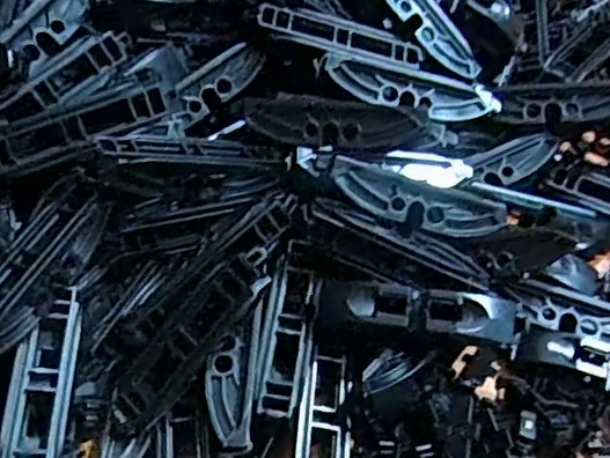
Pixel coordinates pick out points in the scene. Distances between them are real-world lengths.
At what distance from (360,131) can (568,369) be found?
0.415 ft

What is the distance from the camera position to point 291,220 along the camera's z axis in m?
0.266

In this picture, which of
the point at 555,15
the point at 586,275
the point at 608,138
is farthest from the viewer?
the point at 555,15

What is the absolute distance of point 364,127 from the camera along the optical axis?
27.7 cm

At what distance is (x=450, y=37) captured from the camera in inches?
12.21

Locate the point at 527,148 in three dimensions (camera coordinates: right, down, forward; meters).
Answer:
(0.102, -0.037, 0.308)

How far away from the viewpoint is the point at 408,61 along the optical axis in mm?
302

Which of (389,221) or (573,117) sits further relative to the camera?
(573,117)

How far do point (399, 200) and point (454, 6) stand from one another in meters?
0.114

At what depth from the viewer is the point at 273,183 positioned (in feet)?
0.913

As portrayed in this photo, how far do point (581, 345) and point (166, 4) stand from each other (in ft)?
0.736

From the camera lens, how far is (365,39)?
305 mm

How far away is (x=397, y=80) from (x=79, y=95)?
0.135 metres

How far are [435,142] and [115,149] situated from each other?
134mm

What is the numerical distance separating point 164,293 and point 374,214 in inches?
3.41

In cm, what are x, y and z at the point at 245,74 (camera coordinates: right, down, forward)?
(-2.7, -7.0, 30.4)

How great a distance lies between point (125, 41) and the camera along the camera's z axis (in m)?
0.285

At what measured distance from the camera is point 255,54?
305mm

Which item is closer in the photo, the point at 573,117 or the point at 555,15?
the point at 573,117

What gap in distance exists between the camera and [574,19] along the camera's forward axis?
39.4 cm

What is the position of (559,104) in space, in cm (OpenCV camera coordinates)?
(11.4, -5.6, 30.3)

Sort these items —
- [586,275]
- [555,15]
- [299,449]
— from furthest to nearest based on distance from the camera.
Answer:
[555,15] → [586,275] → [299,449]

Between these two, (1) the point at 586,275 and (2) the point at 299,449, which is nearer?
(2) the point at 299,449
